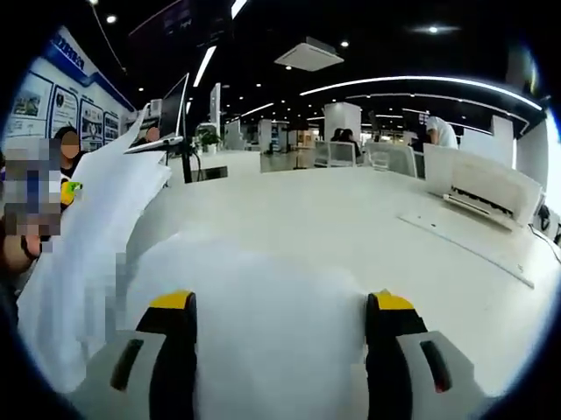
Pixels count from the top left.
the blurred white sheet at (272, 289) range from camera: 129 mm
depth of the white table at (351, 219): 250 mm
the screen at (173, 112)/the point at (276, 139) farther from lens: the point at (276, 139)
